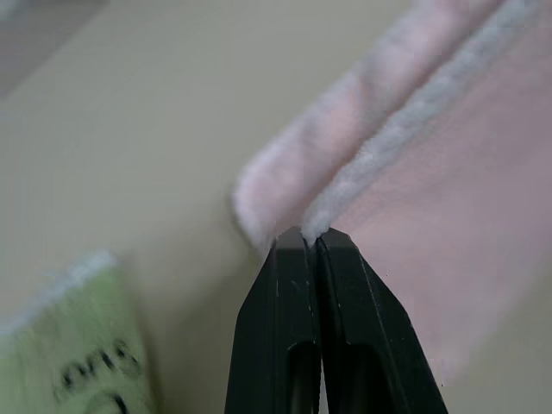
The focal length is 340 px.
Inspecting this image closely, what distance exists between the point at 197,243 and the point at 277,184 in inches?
2.16

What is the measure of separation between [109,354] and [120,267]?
4.6 centimetres

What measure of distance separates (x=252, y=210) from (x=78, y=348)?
0.10m

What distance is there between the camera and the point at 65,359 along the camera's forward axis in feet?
0.48

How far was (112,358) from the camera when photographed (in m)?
0.15

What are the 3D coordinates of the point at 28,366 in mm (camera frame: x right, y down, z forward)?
(-110, 70, 150)

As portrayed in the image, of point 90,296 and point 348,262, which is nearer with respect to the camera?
point 348,262

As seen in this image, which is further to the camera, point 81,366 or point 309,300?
point 81,366

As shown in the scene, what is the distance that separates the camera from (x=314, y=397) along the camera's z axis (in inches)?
2.46

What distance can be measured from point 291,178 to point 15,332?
0.15 meters

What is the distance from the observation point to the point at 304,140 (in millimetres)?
194

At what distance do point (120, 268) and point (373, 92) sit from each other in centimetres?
16.7

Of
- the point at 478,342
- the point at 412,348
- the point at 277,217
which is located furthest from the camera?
the point at 277,217

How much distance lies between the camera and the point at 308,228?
0.09 m

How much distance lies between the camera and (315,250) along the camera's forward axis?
86 millimetres

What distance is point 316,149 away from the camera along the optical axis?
0.19 m

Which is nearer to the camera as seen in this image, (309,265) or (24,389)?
(309,265)

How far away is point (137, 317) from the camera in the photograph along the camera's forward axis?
0.18 meters

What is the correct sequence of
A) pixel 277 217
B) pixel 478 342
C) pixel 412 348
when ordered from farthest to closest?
pixel 277 217
pixel 478 342
pixel 412 348

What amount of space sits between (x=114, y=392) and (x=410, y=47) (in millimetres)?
229

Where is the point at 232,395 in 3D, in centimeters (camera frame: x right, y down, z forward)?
(-0.7, 3.0, 5.5)

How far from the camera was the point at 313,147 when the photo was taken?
189mm

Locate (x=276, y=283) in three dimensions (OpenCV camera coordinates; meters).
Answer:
(0.000, 0.015, 0.069)
